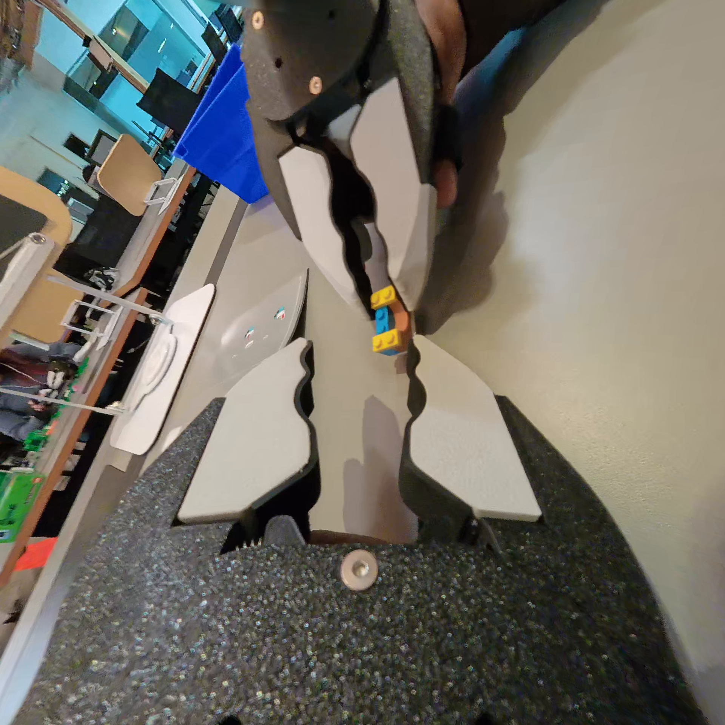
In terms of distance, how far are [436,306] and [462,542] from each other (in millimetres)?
125

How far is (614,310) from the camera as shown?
0.381 feet

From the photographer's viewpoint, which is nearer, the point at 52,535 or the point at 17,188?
the point at 17,188

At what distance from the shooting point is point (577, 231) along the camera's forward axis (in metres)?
0.136

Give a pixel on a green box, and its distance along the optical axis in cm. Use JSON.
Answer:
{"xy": [16, 506], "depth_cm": 109.9}

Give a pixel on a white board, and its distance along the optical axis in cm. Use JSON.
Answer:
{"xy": [164, 372], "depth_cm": 38.3}

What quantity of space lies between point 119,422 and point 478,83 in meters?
0.550

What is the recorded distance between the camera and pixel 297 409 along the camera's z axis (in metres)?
0.088

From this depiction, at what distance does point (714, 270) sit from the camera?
102 millimetres

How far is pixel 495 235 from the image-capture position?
163 millimetres

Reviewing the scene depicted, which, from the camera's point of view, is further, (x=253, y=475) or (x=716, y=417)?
(x=716, y=417)

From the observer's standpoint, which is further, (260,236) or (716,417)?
(260,236)

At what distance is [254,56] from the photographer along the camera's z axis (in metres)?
0.141

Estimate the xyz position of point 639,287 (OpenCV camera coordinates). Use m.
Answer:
(0.104, -0.028, 0.114)

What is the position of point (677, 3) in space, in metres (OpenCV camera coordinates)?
(0.152, -0.173, 0.147)

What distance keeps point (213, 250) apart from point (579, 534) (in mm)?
547

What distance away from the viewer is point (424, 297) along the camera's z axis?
177 mm

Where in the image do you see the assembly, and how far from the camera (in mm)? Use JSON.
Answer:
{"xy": [386, 320], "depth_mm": 155}

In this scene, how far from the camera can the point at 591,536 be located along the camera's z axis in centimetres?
5.8

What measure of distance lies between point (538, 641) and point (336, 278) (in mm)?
146

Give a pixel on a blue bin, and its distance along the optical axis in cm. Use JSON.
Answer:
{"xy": [223, 137], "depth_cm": 34.1}
